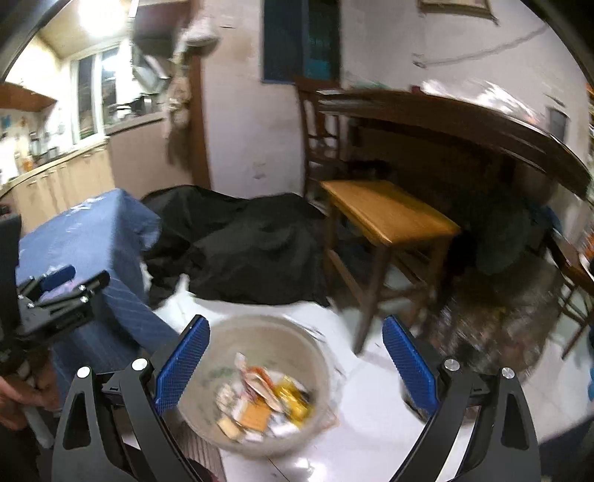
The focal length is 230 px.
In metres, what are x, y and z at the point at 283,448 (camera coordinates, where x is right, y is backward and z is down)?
(-0.018, -0.224, 0.262)

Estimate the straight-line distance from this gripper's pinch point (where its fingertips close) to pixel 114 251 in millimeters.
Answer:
333

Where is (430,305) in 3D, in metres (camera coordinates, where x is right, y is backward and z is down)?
(0.429, -0.632, 0.167)

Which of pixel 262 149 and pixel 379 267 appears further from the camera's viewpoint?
pixel 262 149

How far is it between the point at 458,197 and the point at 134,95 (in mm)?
3328

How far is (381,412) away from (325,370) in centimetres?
38.6

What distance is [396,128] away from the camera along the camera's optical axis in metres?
0.552

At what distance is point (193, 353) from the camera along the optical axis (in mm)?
92

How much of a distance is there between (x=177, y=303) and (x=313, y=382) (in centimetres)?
70.3

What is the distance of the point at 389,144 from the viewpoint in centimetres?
59.6

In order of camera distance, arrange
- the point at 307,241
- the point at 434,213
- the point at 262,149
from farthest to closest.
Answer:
the point at 262,149 → the point at 307,241 → the point at 434,213

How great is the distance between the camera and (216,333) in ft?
1.267

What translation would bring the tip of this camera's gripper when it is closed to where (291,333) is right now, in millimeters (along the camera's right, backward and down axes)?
(-9, -263, 108)

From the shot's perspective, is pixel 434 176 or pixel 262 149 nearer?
pixel 434 176

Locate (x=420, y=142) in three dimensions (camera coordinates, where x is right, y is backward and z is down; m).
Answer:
(0.341, -0.508, -0.306)

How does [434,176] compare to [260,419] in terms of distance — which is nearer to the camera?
[260,419]

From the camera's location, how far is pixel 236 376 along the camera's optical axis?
470 millimetres

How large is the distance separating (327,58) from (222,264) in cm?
175.5

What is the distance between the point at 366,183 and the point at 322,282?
0.391m

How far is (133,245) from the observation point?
45.5 centimetres

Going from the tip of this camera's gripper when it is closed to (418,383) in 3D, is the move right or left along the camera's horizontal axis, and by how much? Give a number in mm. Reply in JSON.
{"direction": "right", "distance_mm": 48}

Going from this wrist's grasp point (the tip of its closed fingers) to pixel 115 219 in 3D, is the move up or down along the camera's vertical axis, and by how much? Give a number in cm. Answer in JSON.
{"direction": "up", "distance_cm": 10.6}

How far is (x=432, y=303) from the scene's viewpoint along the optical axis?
24.60 inches

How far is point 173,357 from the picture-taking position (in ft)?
0.252

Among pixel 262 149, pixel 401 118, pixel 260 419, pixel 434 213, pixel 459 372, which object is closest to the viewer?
pixel 459 372

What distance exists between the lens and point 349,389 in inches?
22.61

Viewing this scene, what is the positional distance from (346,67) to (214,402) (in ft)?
7.249
